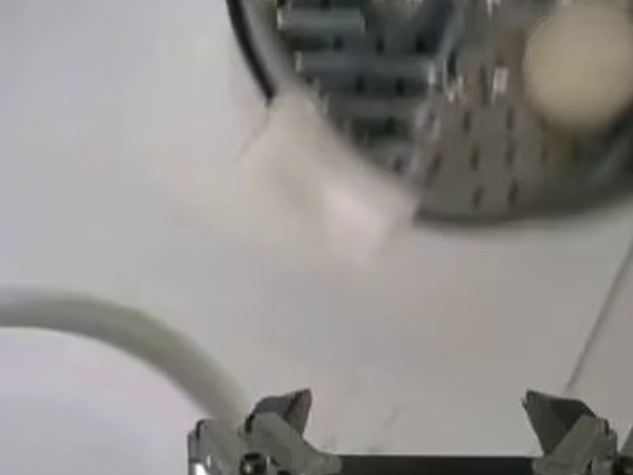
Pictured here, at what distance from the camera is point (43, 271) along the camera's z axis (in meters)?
0.439

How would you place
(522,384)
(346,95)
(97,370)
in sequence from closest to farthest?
(346,95)
(97,370)
(522,384)

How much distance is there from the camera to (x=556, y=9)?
13.12 inches

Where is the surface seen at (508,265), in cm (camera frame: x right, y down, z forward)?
(17.4, 2.5, 49.2)

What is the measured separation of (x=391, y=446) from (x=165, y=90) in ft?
1.120

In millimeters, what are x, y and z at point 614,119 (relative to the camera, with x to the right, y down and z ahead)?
(179, -71, 321)

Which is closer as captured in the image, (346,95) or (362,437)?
(346,95)

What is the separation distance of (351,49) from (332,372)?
0.260 metres

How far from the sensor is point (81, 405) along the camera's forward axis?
43.2cm

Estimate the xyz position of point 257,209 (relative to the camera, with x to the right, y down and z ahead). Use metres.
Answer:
(-0.045, -0.022, 0.462)

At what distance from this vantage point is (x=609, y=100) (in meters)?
0.319

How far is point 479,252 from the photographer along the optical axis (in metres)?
0.488

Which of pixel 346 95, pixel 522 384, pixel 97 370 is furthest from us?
pixel 522 384

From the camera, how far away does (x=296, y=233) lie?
46.6 cm

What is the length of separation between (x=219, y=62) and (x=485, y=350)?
1.076 ft

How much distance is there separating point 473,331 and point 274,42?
29.9cm

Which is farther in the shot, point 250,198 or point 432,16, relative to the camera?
point 250,198

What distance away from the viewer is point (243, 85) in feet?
1.515

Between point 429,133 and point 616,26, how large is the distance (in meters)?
0.125

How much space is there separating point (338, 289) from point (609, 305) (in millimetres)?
266

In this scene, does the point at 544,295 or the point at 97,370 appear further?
the point at 544,295

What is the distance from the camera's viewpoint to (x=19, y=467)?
1.412ft

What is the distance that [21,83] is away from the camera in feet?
1.444
